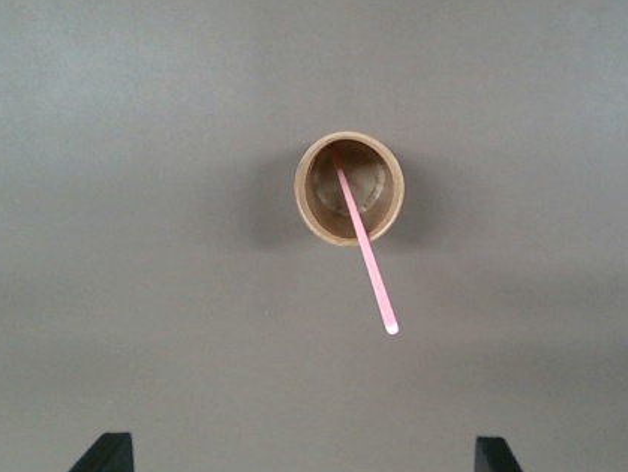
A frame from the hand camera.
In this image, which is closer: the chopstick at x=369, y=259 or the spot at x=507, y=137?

the chopstick at x=369, y=259

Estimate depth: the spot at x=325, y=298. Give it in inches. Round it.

22 inches

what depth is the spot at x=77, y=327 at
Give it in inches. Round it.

23 inches

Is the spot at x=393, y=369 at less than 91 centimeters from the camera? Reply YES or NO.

YES

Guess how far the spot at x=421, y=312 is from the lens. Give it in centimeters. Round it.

56 centimeters

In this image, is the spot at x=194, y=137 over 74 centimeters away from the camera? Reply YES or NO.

NO

